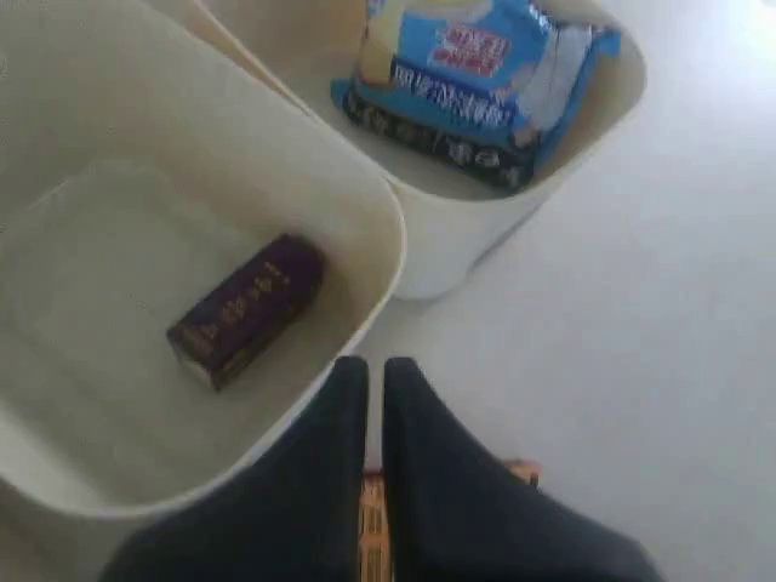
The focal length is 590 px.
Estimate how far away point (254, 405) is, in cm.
34.8
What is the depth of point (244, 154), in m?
0.323
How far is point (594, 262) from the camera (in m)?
0.428
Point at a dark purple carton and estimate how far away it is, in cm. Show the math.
Pixel: (247, 311)
Endpoints: (192, 361), (317, 247)
Size in pixels = √((317 - 192)² + (361 - 247)²) = 169 px
Physical size ≈ 9.3 cm
Depth = focal length · physical size / size in pixels = 590 · 9.3 / 169 = 32.5 cm
